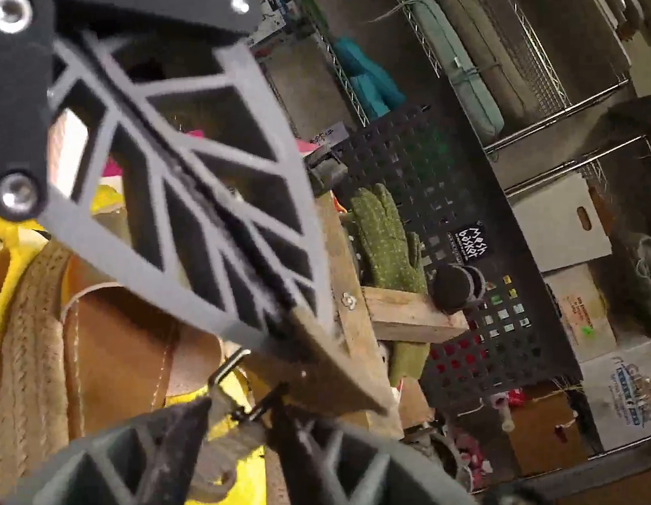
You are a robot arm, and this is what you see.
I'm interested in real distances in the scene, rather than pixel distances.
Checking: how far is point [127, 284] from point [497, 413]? ~2.35 meters
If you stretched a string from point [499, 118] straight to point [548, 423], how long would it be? 1.30 meters
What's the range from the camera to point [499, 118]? It's roughly 2.11 meters from the lens.
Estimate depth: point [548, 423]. Around 2.13 meters.
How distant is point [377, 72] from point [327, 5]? roughly 0.50 meters
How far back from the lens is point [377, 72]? Depth: 2.28 meters.
